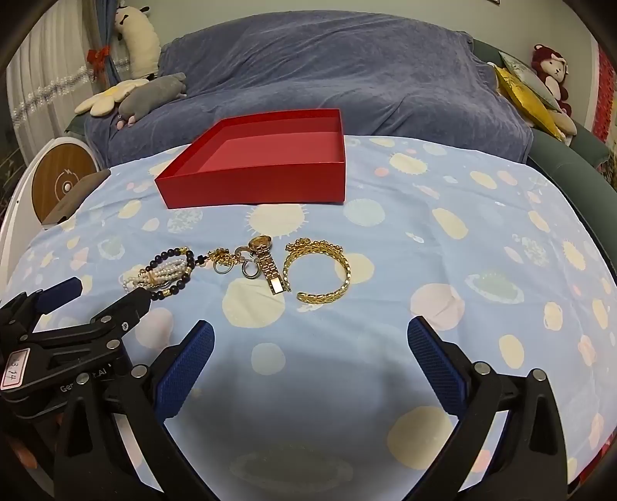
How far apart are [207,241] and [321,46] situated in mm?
1229

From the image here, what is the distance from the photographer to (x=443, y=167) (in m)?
0.329

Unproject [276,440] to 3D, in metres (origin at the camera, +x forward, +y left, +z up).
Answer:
(0.113, 0.020, -0.119)

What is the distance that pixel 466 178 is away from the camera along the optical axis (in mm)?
307

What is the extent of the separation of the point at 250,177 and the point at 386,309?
19.1cm

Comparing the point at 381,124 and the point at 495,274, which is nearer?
the point at 495,274

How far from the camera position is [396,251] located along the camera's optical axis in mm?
216

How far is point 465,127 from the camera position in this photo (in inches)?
27.18

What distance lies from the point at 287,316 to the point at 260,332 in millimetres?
24

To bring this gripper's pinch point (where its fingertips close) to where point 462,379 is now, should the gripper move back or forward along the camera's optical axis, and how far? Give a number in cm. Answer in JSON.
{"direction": "back", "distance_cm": 7.1}

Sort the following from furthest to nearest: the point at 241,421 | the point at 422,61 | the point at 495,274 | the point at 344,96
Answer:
the point at 422,61 → the point at 344,96 → the point at 495,274 → the point at 241,421

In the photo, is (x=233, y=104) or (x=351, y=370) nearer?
(x=351, y=370)

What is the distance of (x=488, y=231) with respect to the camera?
22.7cm

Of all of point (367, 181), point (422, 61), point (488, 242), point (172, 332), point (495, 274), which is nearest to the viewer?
point (172, 332)

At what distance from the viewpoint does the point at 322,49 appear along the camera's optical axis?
885 mm

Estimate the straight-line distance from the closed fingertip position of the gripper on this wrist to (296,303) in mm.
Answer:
56

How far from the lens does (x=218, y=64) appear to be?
100.5cm

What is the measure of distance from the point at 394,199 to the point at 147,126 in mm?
1120

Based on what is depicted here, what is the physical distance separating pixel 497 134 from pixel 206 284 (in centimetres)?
112.6

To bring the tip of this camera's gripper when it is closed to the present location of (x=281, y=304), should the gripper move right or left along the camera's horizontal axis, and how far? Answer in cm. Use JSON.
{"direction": "left", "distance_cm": 2.2}

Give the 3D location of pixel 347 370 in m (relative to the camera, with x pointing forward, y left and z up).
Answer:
(0.144, -0.026, -0.081)

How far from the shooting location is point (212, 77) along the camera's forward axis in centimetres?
102.2

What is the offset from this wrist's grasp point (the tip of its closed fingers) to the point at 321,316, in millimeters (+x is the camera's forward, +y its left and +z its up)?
(45, -8, -14)

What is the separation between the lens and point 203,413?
122mm

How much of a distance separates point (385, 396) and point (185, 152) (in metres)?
0.394

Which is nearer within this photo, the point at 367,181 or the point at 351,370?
the point at 351,370

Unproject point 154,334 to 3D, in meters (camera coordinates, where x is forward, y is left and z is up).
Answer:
(0.163, 0.131, -0.072)
